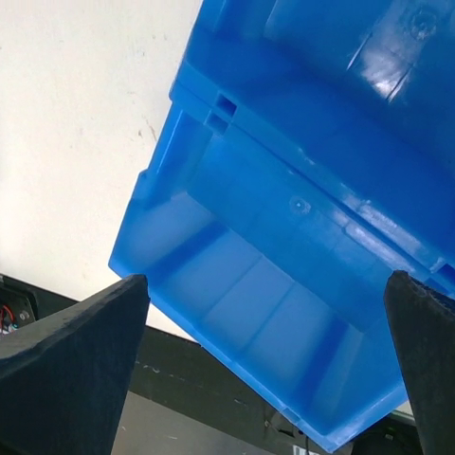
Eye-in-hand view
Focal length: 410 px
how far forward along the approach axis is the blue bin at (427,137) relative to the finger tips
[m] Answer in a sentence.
Projected onto the approach axis, the distance from the fingertips to the blue bin comes to 0.141 m.

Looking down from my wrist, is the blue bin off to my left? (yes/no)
No.

